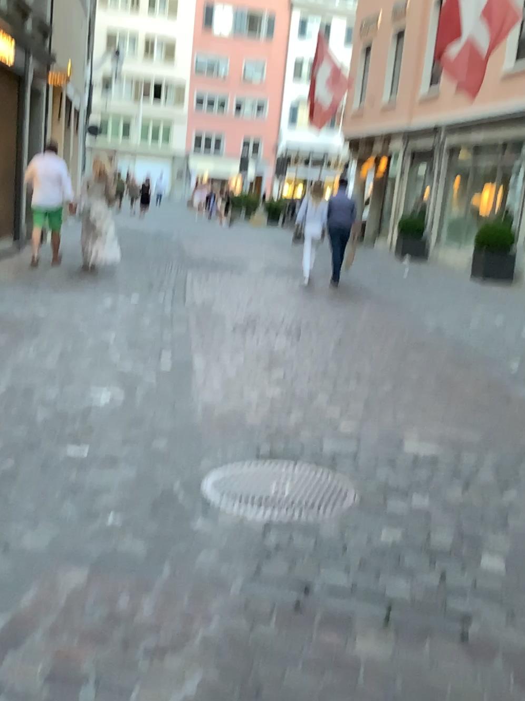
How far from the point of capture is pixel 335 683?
7.71ft

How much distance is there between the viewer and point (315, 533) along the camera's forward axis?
10.3 ft

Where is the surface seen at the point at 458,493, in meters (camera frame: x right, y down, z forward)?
(0.83, 0.61, 3.60)

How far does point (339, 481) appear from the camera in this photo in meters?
3.61

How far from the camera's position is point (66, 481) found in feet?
11.6

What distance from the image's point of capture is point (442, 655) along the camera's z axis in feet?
8.25

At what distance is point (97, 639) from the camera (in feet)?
7.92

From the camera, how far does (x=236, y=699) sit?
222cm

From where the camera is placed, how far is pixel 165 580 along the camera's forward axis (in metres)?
2.82

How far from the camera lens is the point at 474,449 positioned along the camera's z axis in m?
4.21

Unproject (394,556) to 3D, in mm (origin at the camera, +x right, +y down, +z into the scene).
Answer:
(467, 728, 2989)

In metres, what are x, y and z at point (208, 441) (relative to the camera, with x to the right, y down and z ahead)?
(-0.26, 0.45, 4.12)
